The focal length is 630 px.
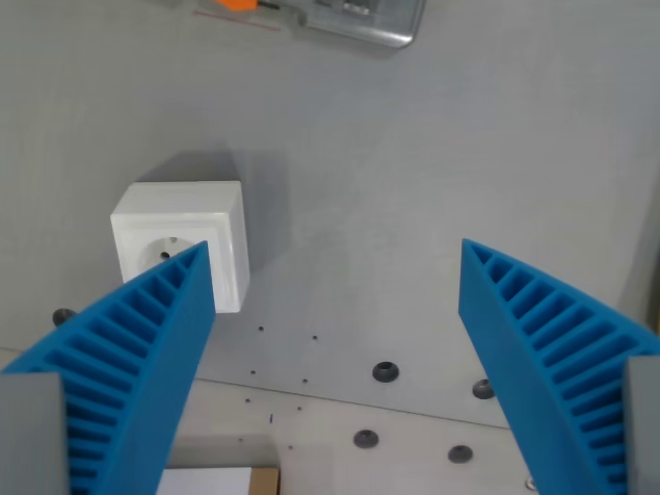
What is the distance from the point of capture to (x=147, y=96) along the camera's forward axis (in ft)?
1.13

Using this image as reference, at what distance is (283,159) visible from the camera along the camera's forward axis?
14.14 inches

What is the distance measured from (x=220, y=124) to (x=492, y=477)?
323 mm

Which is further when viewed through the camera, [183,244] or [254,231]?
[254,231]

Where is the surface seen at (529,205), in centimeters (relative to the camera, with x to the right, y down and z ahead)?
(11.8, -2.5, 37.2)

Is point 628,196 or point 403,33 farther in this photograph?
point 628,196

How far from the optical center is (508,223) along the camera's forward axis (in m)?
0.38

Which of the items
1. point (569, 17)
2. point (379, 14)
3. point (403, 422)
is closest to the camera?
point (379, 14)

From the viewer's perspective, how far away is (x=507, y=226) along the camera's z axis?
377 mm

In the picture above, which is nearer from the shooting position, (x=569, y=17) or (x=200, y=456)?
(x=569, y=17)

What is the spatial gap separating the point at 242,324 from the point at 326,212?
9.7 centimetres

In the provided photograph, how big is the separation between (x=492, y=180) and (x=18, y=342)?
32.0 cm

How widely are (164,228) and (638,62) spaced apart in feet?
0.87

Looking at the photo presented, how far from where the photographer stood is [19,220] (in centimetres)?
37.8

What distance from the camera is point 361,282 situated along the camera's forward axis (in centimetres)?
39.5

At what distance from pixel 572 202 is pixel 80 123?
0.929ft

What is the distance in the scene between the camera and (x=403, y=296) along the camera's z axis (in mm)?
400

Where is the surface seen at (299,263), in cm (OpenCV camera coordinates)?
(-1.9, 1.0, 38.9)

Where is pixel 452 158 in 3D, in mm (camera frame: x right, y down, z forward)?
(70, -51, 358)

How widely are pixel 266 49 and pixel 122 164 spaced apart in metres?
0.11

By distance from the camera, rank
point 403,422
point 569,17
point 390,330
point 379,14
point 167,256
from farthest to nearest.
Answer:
point 403,422 > point 390,330 > point 167,256 > point 569,17 > point 379,14

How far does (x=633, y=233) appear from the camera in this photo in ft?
1.25

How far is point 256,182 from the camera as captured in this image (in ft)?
1.20
